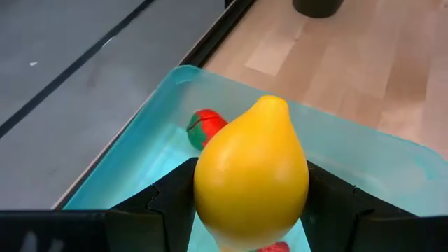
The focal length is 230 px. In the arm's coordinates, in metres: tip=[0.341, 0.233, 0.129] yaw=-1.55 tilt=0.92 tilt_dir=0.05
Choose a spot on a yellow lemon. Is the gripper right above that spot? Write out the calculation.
Yellow lemon: at (251, 174)
Where the gripper would land: (247, 167)
Offset right in the image ≈ 0.000 m
Offset up in the image ≈ -0.016 m
Image right, in the arm's axes = (cos(yaw), sin(yaw)) = (cos(-1.55), sin(-1.55)) = (0.021, -1.000)
Image up, in the arm's axes = (-sin(yaw), cos(yaw)) = (1.000, 0.021)
Move = offset right × image right + offset up × image up = 0.000 × (0.021, -1.000) + (-0.016) × (1.000, 0.021) = (-0.016, 0.000) m
New position = tip + move = (0.341, 0.233) + (-0.016, 0.000) = (0.325, 0.233) m
Distance to move = √((-0.016)² + 0.000²) = 0.016 m
Lined up (within 0.02 m)? 0.016 < 0.02, so yes
